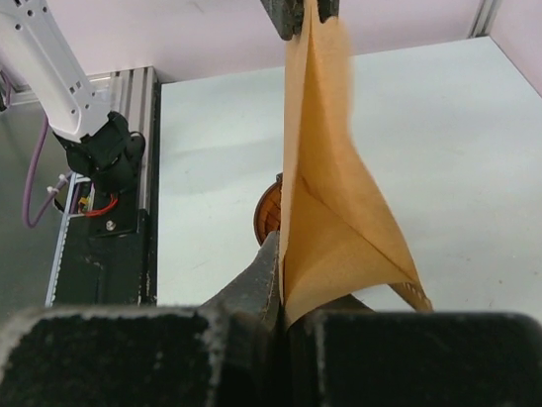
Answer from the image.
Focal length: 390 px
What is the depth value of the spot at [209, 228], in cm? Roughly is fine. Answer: About 58 cm from the camera.
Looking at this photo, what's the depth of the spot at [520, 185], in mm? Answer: Maybe 577 mm.
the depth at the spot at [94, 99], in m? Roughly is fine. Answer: Somewhere near 0.50 m.
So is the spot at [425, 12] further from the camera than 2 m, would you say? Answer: no
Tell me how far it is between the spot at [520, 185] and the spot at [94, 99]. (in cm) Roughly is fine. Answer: About 63 cm.
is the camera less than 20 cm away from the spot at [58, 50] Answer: no
